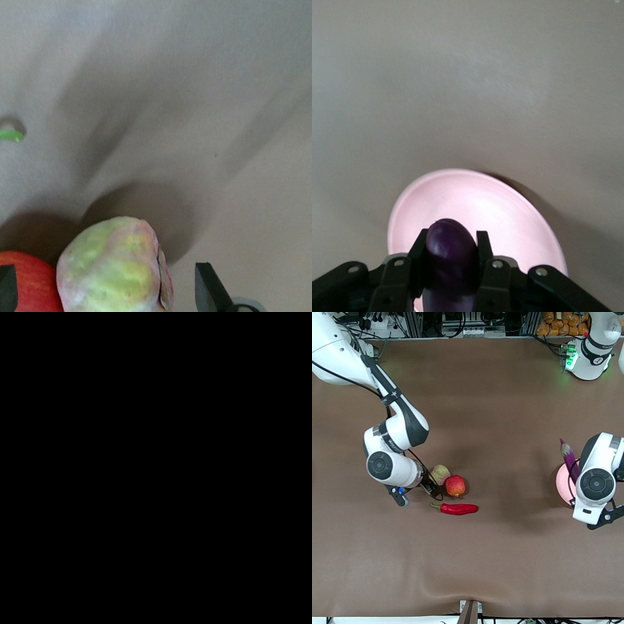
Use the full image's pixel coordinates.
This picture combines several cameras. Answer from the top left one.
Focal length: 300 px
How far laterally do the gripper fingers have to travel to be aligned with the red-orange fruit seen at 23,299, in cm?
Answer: Left by 4.5 cm
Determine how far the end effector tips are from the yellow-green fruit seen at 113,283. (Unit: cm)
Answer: Approx. 1.0 cm
